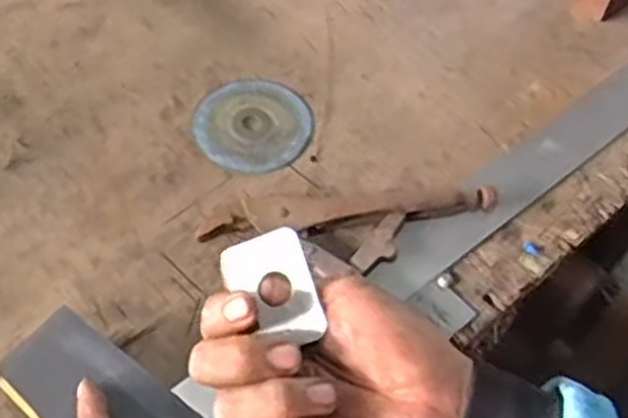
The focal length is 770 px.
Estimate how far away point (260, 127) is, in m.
0.632
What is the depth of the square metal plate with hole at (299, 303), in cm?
36.5
